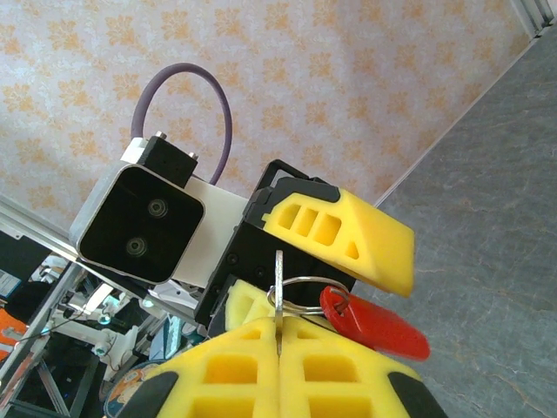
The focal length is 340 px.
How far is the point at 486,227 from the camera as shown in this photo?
0.511 metres

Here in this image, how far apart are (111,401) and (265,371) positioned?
807 millimetres

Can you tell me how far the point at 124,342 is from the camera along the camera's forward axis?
1.268 metres

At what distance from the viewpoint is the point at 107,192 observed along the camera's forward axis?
135mm

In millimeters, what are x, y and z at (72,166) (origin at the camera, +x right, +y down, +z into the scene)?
(-411, -77, 663)

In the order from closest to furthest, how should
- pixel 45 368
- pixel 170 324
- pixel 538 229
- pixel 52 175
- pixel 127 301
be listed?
pixel 538 229 < pixel 52 175 < pixel 170 324 < pixel 127 301 < pixel 45 368

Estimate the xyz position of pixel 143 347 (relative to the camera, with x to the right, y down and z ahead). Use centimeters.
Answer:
(-49.6, 50.6, 120.6)

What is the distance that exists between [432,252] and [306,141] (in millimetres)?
343

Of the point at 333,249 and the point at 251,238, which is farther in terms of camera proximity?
the point at 251,238

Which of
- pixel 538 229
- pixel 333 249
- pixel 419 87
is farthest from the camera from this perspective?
pixel 419 87

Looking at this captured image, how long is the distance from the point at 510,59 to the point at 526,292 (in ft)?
1.971

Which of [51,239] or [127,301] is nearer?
[51,239]

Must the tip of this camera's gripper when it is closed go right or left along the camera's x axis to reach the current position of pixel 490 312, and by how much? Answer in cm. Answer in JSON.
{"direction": "right", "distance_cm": 26.9}

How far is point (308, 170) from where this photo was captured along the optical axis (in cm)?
76.9

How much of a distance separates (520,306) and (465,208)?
0.625ft

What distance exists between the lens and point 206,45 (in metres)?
0.632

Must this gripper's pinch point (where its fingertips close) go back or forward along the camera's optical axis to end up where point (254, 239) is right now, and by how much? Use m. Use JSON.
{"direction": "forward", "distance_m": 0.071}

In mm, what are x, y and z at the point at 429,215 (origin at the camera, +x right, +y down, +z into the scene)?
(267, 17, 613)

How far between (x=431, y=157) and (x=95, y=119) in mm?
671

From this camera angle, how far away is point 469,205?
56.2 centimetres

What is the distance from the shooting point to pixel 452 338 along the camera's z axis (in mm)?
451

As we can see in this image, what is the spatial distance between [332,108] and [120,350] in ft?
3.753

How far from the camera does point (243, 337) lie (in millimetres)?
78

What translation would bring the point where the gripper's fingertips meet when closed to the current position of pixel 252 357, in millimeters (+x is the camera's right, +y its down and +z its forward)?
(-6, -4, -22)

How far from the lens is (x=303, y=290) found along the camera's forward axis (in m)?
0.169

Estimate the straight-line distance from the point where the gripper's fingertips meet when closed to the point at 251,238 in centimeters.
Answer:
7.5

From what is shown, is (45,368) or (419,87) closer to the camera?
(419,87)
